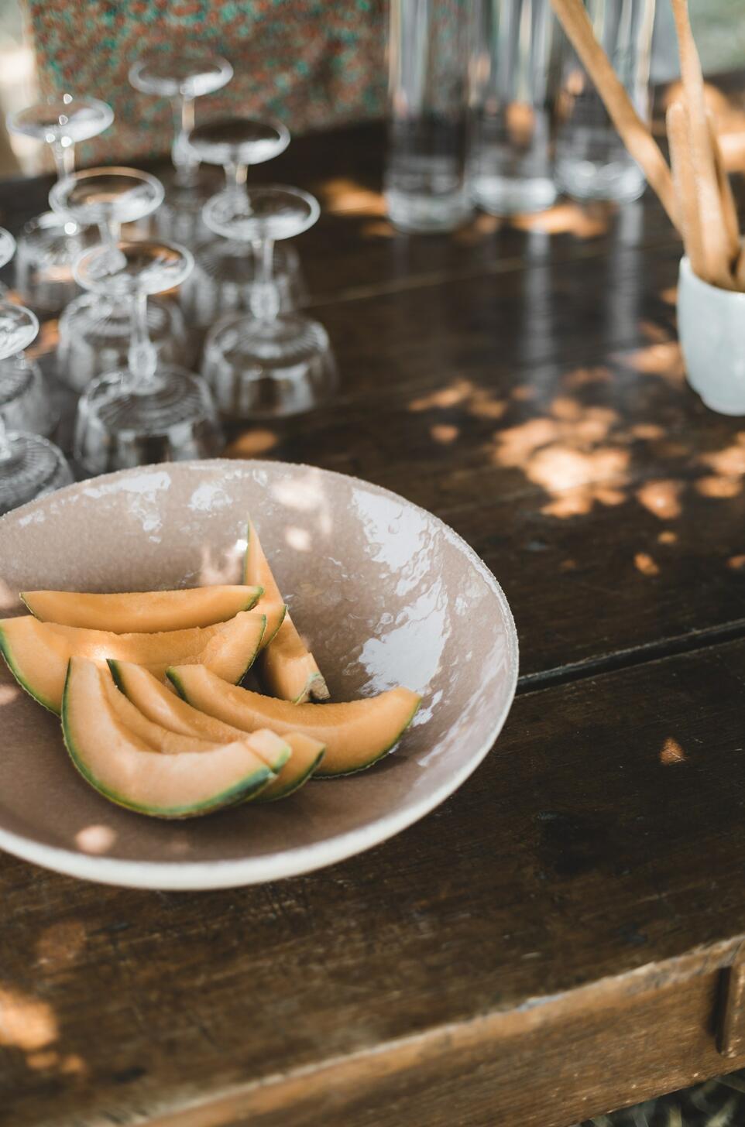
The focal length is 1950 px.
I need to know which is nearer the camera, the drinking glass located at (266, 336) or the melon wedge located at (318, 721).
the melon wedge
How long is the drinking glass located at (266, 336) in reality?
about 5.9 in
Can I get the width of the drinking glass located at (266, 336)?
about 2.8 in
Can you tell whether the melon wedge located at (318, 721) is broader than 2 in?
no
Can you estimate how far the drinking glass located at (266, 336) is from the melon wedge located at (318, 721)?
about 16.7 in
